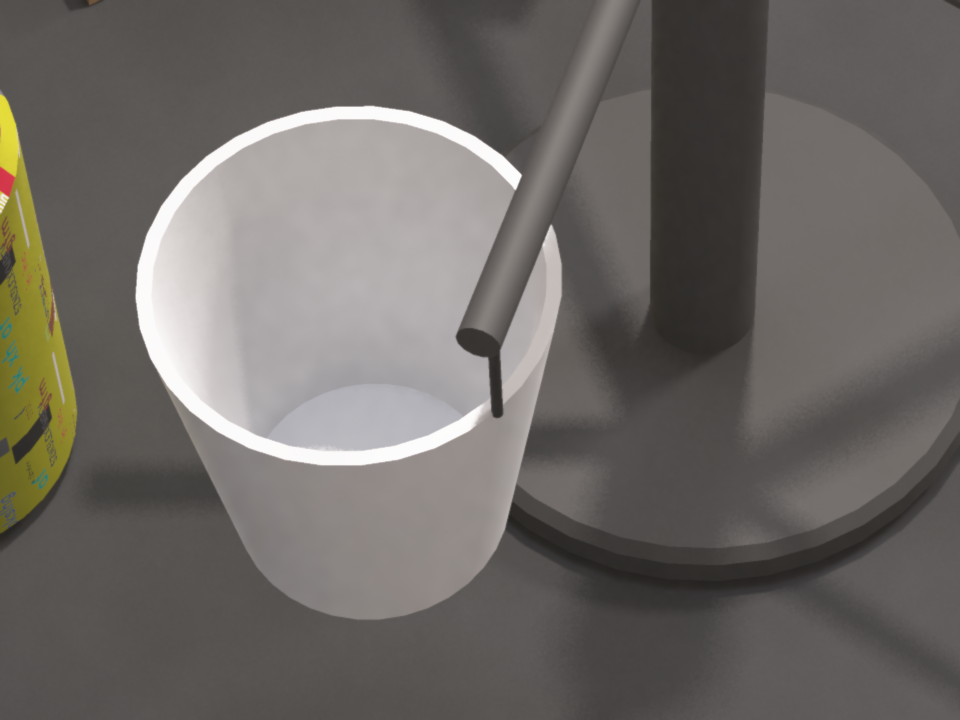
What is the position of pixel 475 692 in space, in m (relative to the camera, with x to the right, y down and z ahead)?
(-0.001, 0.080, 1.004)

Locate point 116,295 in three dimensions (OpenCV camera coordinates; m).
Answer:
(-0.092, -0.016, 1.066)

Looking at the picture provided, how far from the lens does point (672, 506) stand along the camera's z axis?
101.3 cm

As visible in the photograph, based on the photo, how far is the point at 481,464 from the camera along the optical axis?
833mm

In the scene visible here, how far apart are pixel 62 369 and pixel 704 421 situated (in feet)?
0.51

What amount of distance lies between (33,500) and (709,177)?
0.19 metres

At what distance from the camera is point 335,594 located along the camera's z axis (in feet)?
2.87

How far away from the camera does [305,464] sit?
809 millimetres

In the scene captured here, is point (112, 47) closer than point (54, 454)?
No

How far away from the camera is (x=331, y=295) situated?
2.921 feet

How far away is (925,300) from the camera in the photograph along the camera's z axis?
104.1 cm

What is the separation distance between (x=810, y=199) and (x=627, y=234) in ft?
0.15

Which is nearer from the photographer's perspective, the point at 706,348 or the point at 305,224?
the point at 305,224

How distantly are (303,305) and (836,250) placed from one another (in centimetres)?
20.5

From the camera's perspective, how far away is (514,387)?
32.09 inches

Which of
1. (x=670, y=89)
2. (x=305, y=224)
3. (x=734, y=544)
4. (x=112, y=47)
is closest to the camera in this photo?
(x=305, y=224)

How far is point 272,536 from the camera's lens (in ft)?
2.81
